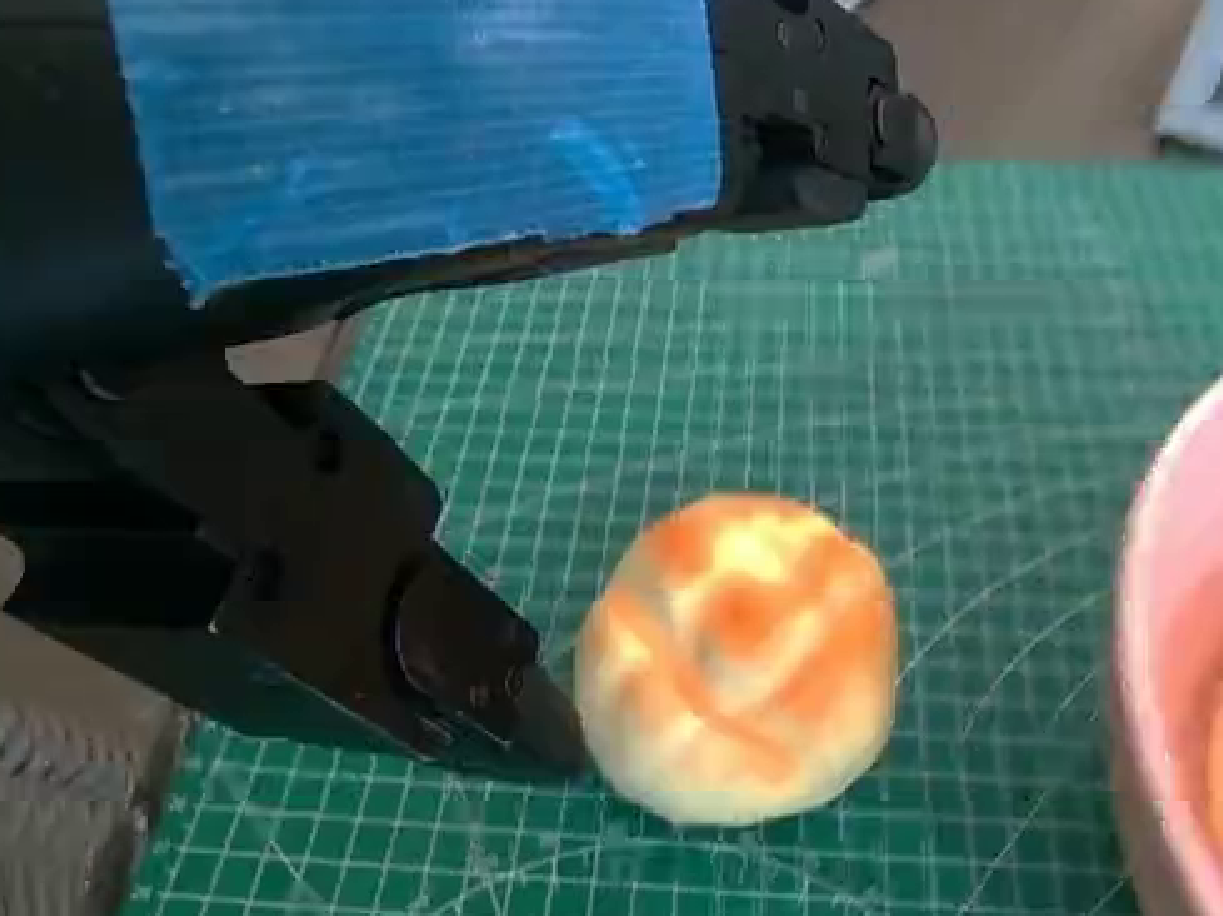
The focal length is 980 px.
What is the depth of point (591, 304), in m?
0.352
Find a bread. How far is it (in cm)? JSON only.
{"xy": [739, 636], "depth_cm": 21.9}
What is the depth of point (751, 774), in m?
0.212
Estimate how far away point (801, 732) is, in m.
0.214
